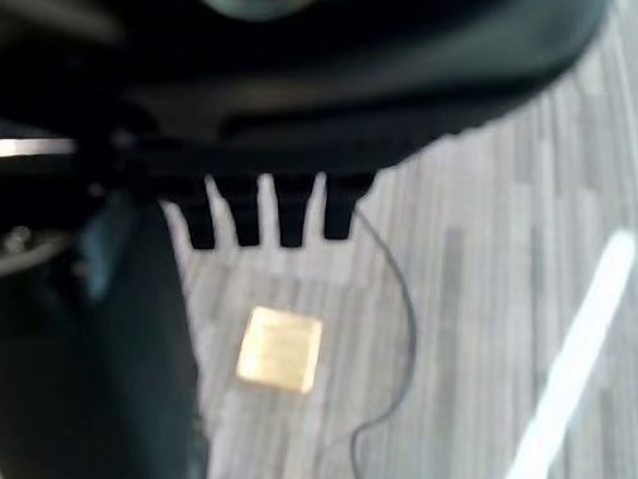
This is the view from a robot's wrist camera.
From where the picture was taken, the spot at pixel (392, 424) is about 59 cm away.
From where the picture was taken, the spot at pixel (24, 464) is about 7 cm away.
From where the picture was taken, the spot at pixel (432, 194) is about 75 cm away.
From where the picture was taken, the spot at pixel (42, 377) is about 6 cm away.
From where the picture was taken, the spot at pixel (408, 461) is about 57 cm away.
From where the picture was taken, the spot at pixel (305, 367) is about 62 cm away.
